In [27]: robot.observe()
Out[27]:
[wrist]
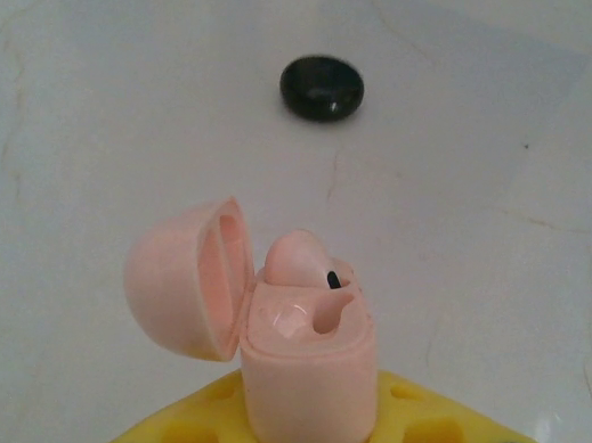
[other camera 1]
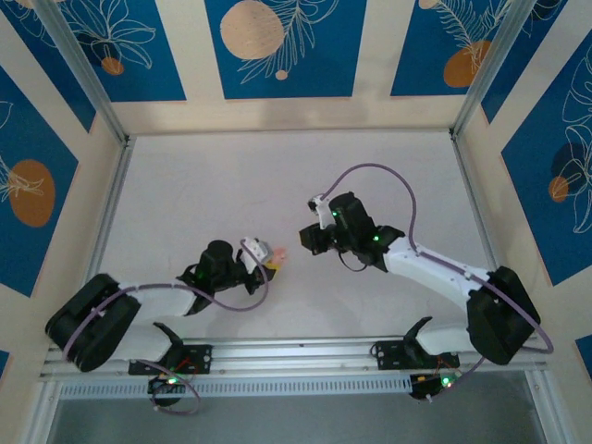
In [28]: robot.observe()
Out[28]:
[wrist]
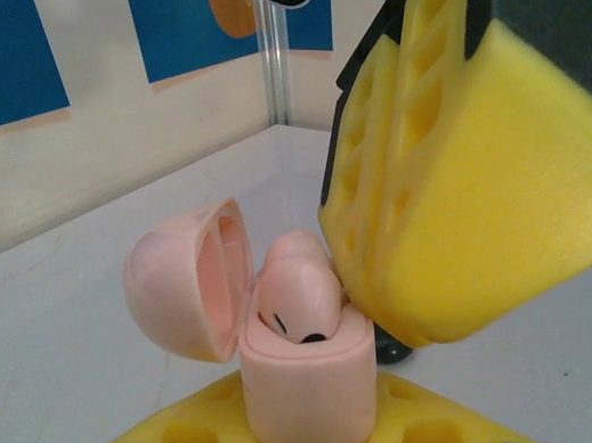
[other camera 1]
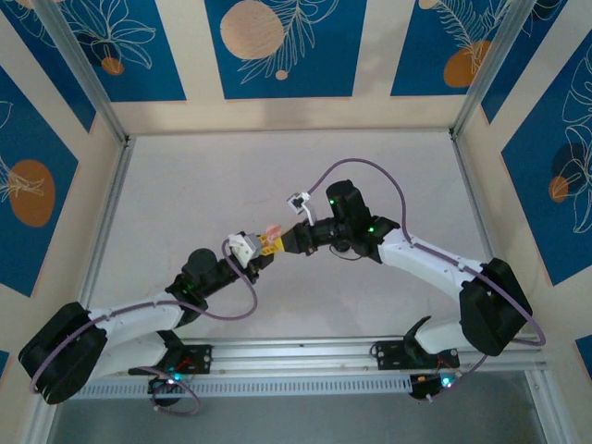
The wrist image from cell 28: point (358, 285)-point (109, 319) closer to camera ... point (358, 285)
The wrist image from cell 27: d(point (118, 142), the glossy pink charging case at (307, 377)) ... 21 cm
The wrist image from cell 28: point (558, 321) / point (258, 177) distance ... 42 cm
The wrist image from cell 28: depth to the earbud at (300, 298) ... 6 cm
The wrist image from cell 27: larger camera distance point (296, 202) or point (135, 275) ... point (296, 202)
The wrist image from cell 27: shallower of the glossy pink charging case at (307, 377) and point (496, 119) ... the glossy pink charging case at (307, 377)
